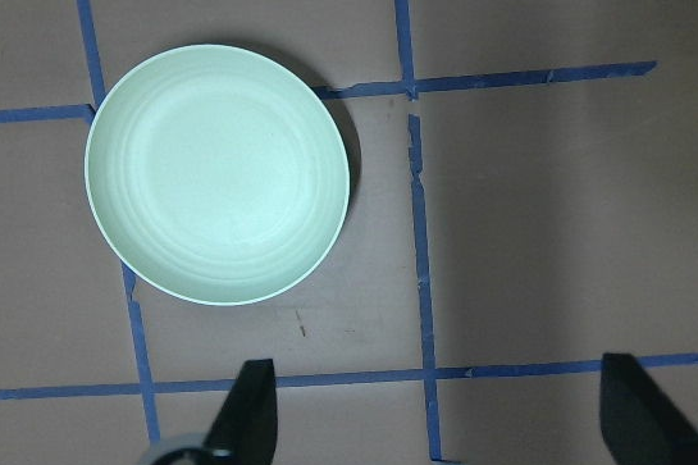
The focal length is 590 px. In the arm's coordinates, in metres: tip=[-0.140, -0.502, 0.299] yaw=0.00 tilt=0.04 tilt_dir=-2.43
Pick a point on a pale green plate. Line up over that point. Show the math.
Pale green plate: pixel (215, 164)
Where the gripper would land: (418, 185)
Gap right in the picture ≈ -0.158 m
Gap up in the picture ≈ 0.019 m
Picture right, in the arm's axes = (cos(yaw), sin(yaw)) = (cos(0.00), sin(0.00)) = (1.000, 0.000)
Picture up, in the arm's axes = (-sin(yaw), cos(yaw)) = (0.000, 1.000)
Move = gap right × picture right + gap up × picture up = -0.158 × (1.000, 0.000) + 0.019 × (0.000, 1.000) = (-0.158, 0.019) m
Goal = tip + move = (-0.140, -0.502) + (-0.158, 0.019) = (-0.298, -0.483) m
Length of the move = √((-0.158)² + 0.019²) = 0.159 m
Already lined up (within 0.02 m)? 0.159 ≥ 0.02, so no
